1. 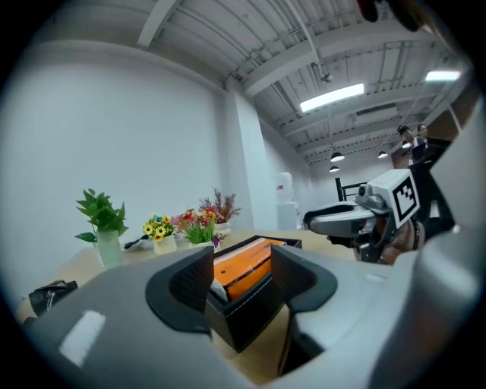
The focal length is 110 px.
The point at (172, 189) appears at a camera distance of eighty-seven centimetres.
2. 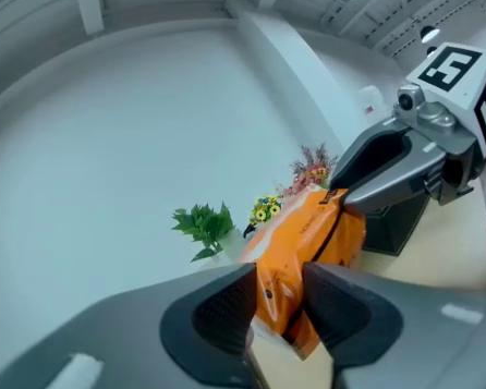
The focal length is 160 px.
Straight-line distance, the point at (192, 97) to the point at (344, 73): two hundred thirty-six centimetres.
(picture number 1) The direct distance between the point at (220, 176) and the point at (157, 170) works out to sixty-three centimetres.
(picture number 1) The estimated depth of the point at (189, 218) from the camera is thirty-one centimetres.
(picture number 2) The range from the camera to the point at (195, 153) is one hundred six centimetres.
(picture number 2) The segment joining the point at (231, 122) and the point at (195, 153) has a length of thirty-four centimetres.
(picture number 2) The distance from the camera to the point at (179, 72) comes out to one hundred five centimetres.
